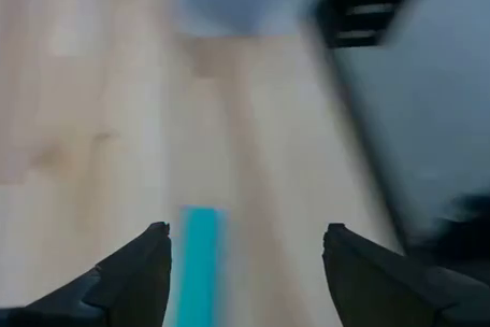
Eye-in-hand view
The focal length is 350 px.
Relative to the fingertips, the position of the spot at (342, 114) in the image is higher.
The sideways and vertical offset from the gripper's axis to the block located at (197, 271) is 22 millimetres left and 68 millimetres down.
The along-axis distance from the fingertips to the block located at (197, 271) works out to 79 millimetres.
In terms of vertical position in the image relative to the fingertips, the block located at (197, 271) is further down.
